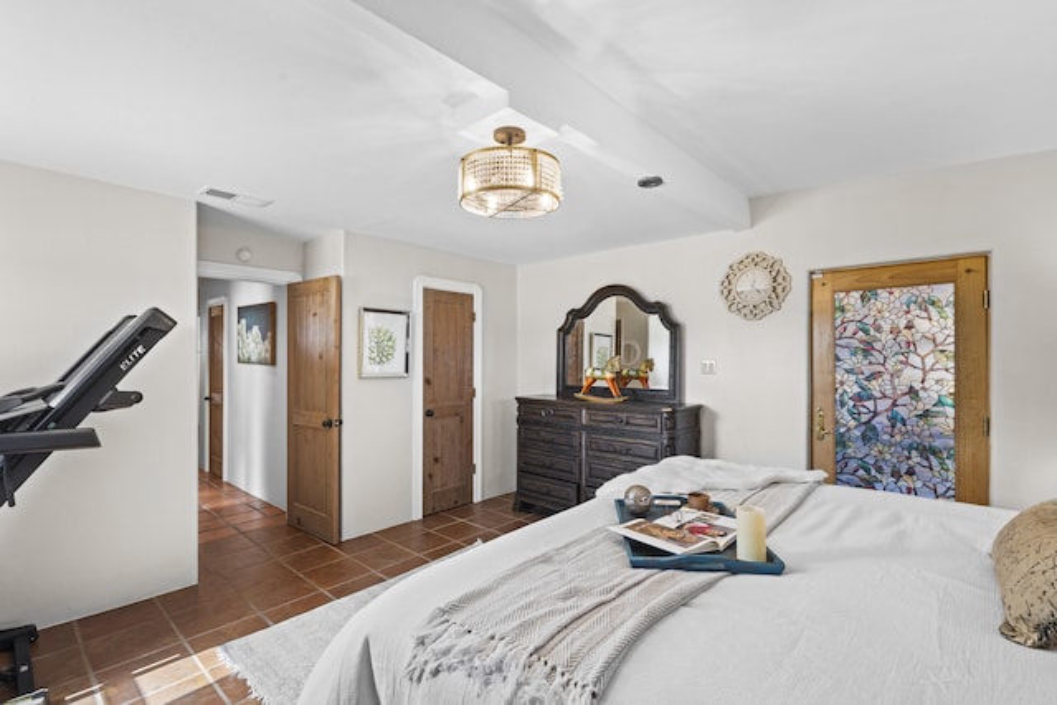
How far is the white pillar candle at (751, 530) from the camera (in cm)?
146.2
